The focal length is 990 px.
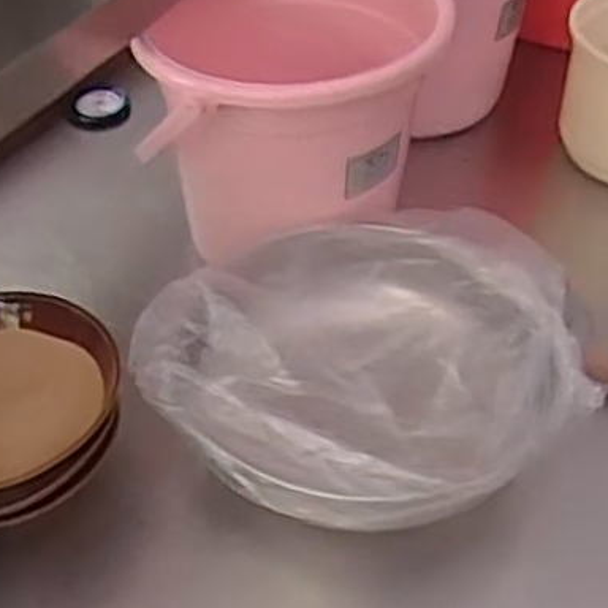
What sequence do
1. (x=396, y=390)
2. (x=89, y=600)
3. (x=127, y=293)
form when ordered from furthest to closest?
(x=127, y=293)
(x=396, y=390)
(x=89, y=600)

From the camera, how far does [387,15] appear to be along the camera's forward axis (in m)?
0.942

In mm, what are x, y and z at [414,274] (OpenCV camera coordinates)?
(83, -21, 782)

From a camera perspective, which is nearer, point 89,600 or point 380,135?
point 89,600

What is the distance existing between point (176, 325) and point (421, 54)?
0.893 feet

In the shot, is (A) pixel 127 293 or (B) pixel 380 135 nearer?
(B) pixel 380 135

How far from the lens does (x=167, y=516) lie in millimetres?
738

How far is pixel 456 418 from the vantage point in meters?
0.730

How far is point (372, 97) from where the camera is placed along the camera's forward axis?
2.469 ft

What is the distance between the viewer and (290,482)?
63.8 cm

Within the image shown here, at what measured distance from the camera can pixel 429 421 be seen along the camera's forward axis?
750 mm

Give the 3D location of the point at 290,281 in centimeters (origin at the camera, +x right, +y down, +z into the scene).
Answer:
(-1.3, -1.8, 83.7)

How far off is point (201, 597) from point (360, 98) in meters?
0.378

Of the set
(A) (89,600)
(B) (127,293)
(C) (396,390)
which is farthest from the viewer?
(B) (127,293)

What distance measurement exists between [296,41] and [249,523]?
463mm

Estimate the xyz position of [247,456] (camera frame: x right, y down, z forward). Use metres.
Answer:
(-0.038, 0.101, 0.646)

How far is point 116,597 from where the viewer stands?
671 millimetres

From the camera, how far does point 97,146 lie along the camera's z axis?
3.688ft

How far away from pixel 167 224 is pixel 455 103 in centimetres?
33.4

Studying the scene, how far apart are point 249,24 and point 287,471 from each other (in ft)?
1.543

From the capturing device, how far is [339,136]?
2.563 ft

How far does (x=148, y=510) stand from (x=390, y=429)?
19.6 cm

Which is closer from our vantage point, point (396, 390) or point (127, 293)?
point (396, 390)
